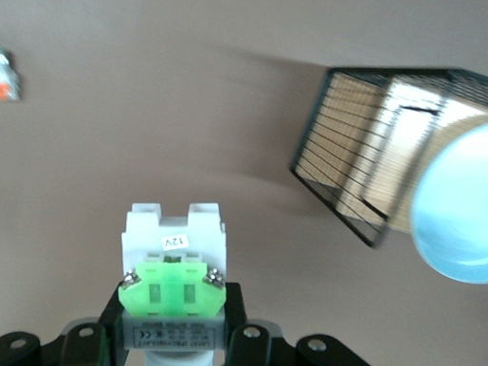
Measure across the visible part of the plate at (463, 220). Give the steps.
Physical size: about 15.7 cm
Edge pixels: (455, 138), (455, 280)
Apparent size = 280 - 138 = 142 px
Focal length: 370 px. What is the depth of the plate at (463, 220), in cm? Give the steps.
Distance = focal length * physical size / apparent size = 370 * 15.7 / 142 = 40.9 cm
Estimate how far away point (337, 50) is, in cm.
50.3
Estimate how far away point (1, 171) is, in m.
0.54
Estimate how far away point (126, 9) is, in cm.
47.9
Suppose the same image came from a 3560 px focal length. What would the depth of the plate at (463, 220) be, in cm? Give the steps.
Distance = focal length * physical size / apparent size = 3560 * 15.7 / 142 = 393.6 cm
